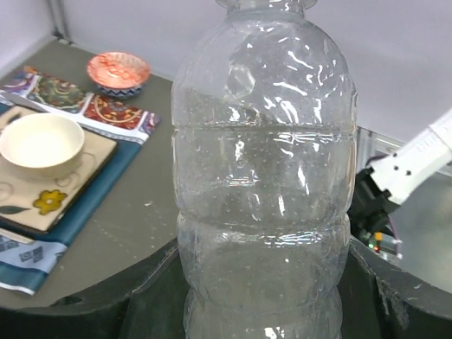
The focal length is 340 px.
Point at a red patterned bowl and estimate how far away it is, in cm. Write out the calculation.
Location: (120, 74)
Opposite edges: (91, 60), (143, 86)
Span in pixels = sqrt((143 - 91)^2 + (86 - 60)^2) = 58 px
True span: about 11.9 cm
Distance from the camera = focal length * true span / span in pixels = 340 * 11.9 / 58 = 69.8 cm
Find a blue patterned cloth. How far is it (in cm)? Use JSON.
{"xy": [12, 265], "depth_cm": 47.5}
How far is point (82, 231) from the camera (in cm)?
52.9
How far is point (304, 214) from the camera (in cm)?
9.1
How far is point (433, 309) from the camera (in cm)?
6.6
